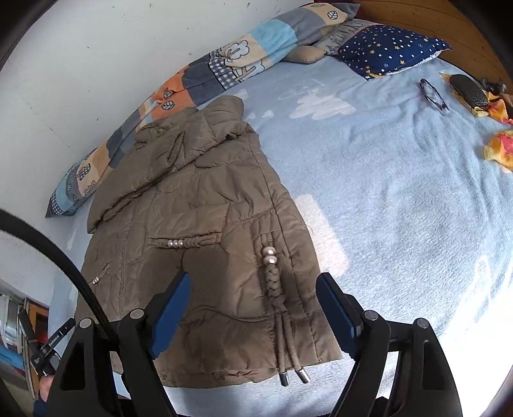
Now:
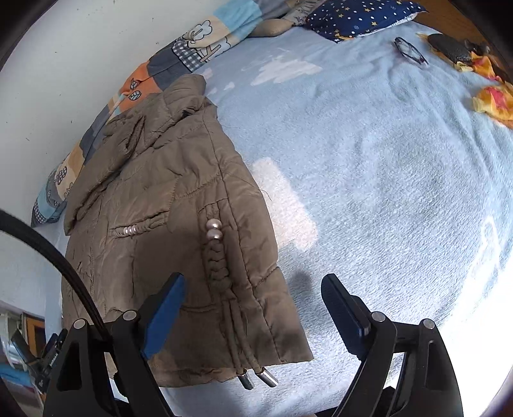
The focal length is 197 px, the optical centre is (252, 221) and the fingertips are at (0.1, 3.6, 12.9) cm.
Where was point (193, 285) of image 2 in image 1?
[247, 299]
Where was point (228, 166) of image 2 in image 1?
[280, 202]
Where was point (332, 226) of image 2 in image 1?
[359, 259]
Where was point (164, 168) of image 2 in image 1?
[213, 191]
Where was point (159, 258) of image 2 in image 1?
[211, 273]
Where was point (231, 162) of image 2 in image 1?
[282, 198]
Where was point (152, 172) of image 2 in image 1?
[200, 192]
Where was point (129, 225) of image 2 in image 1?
[174, 239]
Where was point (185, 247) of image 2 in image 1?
[240, 266]
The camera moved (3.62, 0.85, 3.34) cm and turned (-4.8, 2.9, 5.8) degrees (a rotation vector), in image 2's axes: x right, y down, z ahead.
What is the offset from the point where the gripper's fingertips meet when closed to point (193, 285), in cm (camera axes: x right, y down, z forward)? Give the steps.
In image 1: (247, 299)
Lens distortion: too large to triangulate
Depth: about 13.0 cm
Right of the camera: about -4.2 cm
Down from the camera: about 4.5 cm
Offset = (right, down, depth) - fingertips = (-4.2, 4.5, 13.0) - (0.1, 3.6, 12.9) = (-4.3, 0.9, 0.1) cm
Between the fingers? maybe
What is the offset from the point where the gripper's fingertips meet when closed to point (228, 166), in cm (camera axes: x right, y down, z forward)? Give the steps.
In image 1: (280, 202)
Lens distortion: small
With the camera's turn undone = (280, 202) rotated by (4.8, -2.9, -5.8) degrees = (267, 183)
Disparity in x = 267 - 228 = 39 px
Pixels from centre = 267 - 252 = 15 px
Depth = (focal length * move right - pixels from centre * move ahead) / disparity = (197 * 3.62 - 15 * 3.34) / 39 = (713.14 - 50.1) / 39 = 663.04 / 39 = 17.0 cm
Right of the camera = (x - centre x) * depth / focal length = (228 - 252) * 17.0 / 197 = -2.1 cm
Down from the camera = (y - centre y) * depth / focal length = (166 - 221) * 17.0 / 197 = -4.7 cm
Offset = (right, down, depth) - fingertips = (-2.1, -4.7, 17.0) - (0.1, 3.6, 12.9) = (-2.2, -8.3, 4.1) cm
Between the fingers? no
